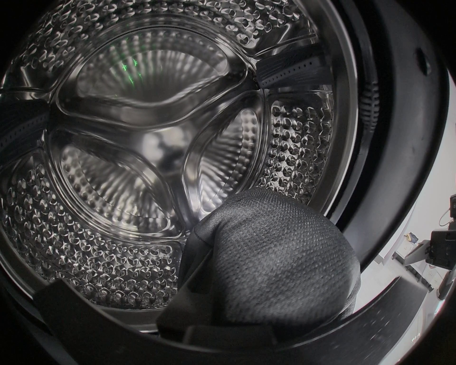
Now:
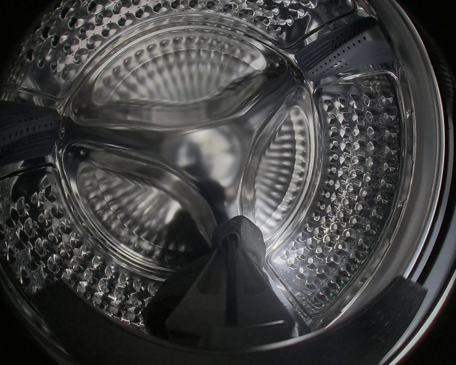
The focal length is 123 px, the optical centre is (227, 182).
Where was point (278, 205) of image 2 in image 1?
[221, 186]
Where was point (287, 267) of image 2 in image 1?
hidden
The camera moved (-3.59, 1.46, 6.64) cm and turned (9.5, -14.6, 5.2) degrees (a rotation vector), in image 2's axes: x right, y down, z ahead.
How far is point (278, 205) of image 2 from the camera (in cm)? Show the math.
Same point in image 1: (221, 186)
Lens distortion: small
With the camera's turn undone = (221, 186) rotated by (-9.5, 14.6, -5.2) degrees = (254, 206)
Parallax in x = 254 - 278 = -24 px
Pixels from centre = 254 - 227 = 27 px
Depth = (focal length * move right - pixels from centre * move ahead) / parallax = (123 * (-3.59) - 27 * 6.64) / (-24) = (-441.57 - 179.28) / (-24) = -620.85 / (-24) = 25.9 cm
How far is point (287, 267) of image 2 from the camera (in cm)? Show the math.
Same point in image 1: hidden, so can't triangulate
Depth: about 21.7 cm
